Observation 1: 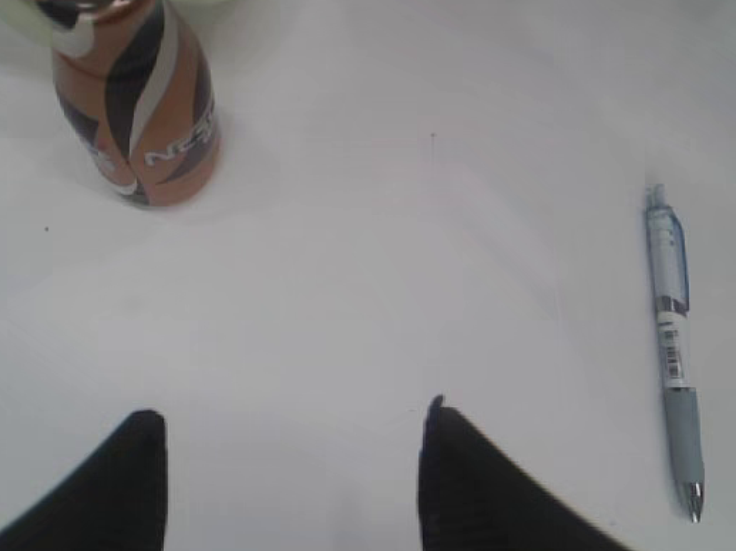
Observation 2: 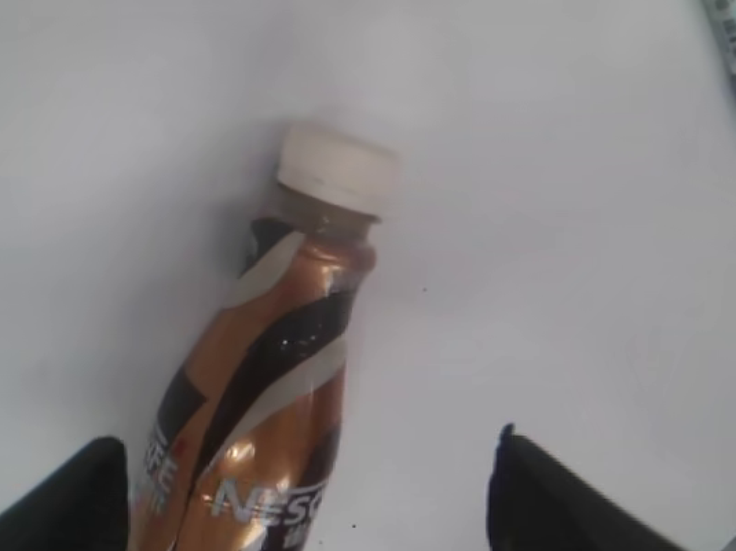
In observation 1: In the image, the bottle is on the left.
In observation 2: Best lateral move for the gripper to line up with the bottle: left.
